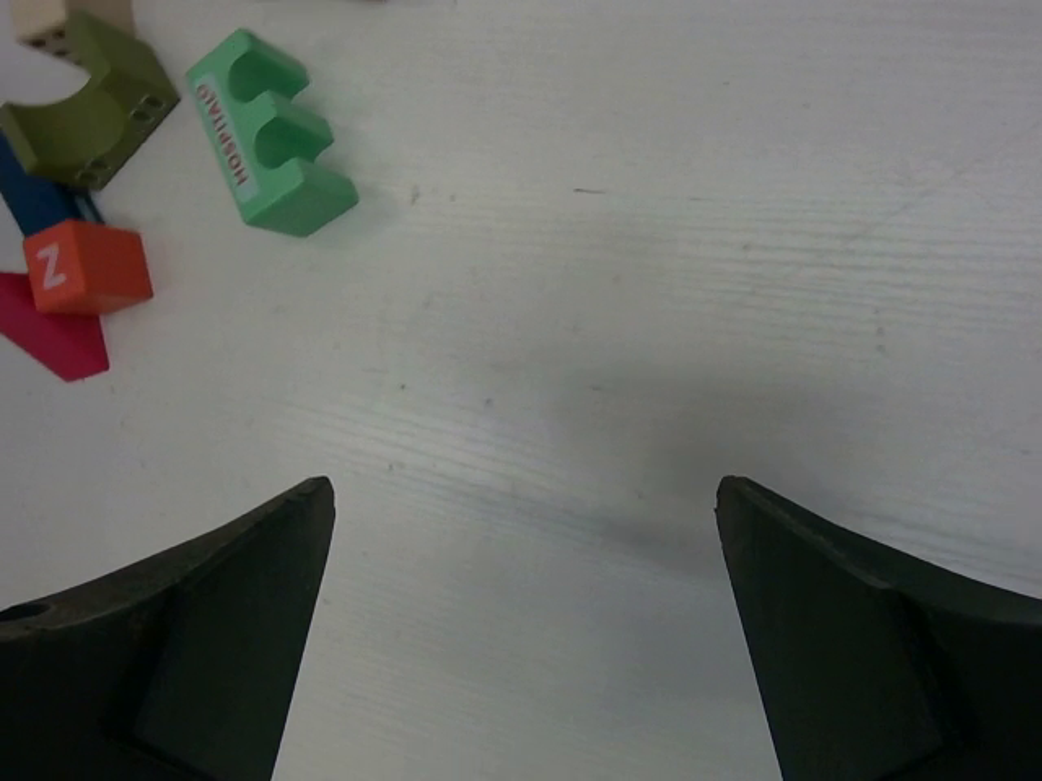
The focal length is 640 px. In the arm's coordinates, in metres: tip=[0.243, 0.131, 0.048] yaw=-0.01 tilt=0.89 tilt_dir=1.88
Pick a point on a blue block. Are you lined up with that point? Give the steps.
Blue block: pixel (41, 204)
Where the gripper would land if it went straight down: (596, 448)
Error right in the picture ≈ -0.237 m
Error up in the picture ≈ 0.094 m
Picture right, in the arm's axes = (cos(yaw), sin(yaw)) = (cos(-0.01), sin(-0.01)) = (1.000, -0.010)
Picture up, in the arm's axes = (-sin(yaw), cos(yaw)) = (0.010, 1.000)
Move = error right × picture right + error up × picture up = -0.237 × (1.000, -0.010) + 0.094 × (0.010, 1.000) = (-0.236, 0.096) m
New position = tip + move = (0.243, 0.131) + (-0.236, 0.096) = (0.007, 0.227) m
Distance to move = √((-0.236)² + 0.096²) = 0.255 m
Lined up (within 0.02 m)? 0.255 ≥ 0.02, so no
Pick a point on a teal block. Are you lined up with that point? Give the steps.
Teal block: pixel (266, 139)
Where the gripper would land if it went straight down: (596, 448)
Error right in the picture ≈ -0.106 m
Error up in the picture ≈ 0.101 m
Picture right, in the arm's axes = (cos(yaw), sin(yaw)) = (cos(-0.01), sin(-0.01)) = (1.000, -0.010)
Picture up, in the arm's axes = (-sin(yaw), cos(yaw)) = (0.010, 1.000)
Move = error right × picture right + error up × picture up = -0.106 × (1.000, -0.010) + 0.101 × (0.010, 1.000) = (-0.105, 0.102) m
New position = tip + move = (0.243, 0.131) + (-0.105, 0.102) = (0.138, 0.233) m
Distance to move = √((-0.105)² + 0.102²) = 0.146 m
Lined up (within 0.02 m)? 0.146 ≥ 0.02, so no
